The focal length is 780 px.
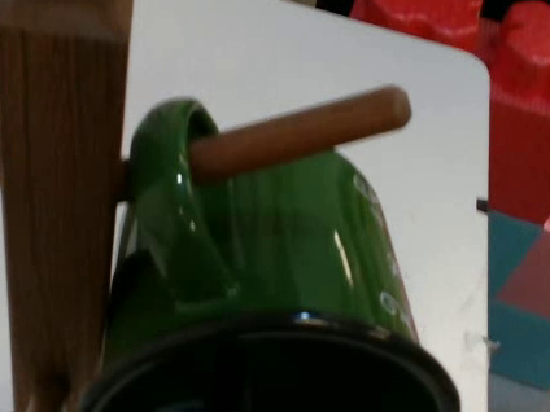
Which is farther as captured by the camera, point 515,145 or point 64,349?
point 515,145

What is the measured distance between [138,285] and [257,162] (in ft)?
0.141

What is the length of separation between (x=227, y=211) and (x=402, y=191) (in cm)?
42.5

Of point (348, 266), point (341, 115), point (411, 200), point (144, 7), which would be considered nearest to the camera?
point (341, 115)

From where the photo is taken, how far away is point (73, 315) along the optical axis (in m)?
0.178

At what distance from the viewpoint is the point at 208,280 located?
15.8 centimetres

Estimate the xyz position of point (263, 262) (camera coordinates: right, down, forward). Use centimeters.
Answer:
(-0.2, 1.2, 16.5)

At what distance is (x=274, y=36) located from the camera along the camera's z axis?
0.679 meters

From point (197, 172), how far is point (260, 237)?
2.1 cm

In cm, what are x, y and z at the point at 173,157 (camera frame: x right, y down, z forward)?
(-2.0, -1.0, 15.5)

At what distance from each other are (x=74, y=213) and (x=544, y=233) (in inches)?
33.99

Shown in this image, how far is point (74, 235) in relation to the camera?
6.25 inches

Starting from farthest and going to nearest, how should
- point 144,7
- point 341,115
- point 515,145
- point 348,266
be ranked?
1. point 515,145
2. point 144,7
3. point 348,266
4. point 341,115

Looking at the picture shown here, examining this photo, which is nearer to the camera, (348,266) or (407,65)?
(348,266)

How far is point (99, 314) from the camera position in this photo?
18.0 cm

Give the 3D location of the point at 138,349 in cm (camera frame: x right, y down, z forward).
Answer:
(-2.8, 3.0, 16.2)

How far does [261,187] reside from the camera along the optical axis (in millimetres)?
179

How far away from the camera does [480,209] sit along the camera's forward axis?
0.586 m

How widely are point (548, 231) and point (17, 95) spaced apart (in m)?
0.884

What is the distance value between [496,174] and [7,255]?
0.787 meters

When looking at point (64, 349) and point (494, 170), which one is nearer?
point (64, 349)

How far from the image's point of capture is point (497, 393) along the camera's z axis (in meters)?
1.155

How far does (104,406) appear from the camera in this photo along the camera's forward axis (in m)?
0.170
